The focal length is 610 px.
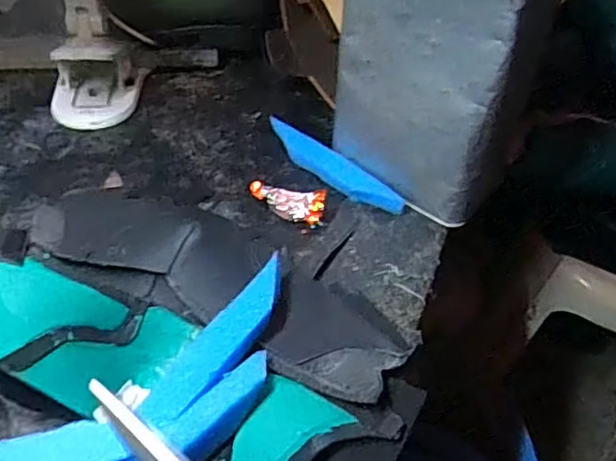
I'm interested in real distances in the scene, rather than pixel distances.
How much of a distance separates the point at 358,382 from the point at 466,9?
277 mm

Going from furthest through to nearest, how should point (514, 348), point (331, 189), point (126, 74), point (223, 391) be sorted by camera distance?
point (514, 348), point (126, 74), point (331, 189), point (223, 391)

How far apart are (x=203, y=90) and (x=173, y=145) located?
0.335ft

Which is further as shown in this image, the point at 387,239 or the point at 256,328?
the point at 387,239

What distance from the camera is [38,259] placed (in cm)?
41.2

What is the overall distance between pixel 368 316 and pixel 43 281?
22.8 cm

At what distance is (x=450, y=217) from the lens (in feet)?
1.82

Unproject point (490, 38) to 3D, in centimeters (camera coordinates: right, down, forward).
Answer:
(13.3, -14.0, 43.1)

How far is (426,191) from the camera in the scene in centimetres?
55.2

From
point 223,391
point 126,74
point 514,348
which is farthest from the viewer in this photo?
point 514,348

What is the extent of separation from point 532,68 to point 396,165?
0.479 feet

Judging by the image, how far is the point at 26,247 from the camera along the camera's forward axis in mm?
414

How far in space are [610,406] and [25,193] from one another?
1225 millimetres

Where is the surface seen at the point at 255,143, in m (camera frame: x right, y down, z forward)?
(-0.054, -0.091, 0.635)

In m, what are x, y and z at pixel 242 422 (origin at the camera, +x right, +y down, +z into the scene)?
(-0.041, 0.123, 0.402)

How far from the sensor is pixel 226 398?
1.293 ft

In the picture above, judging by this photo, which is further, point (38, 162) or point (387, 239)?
point (38, 162)

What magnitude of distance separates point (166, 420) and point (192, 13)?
1.593ft

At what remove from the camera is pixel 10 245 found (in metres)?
0.41

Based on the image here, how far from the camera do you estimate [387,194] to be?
0.57m

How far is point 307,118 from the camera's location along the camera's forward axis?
667mm

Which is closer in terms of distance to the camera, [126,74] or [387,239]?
[387,239]

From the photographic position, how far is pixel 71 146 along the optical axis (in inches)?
24.54
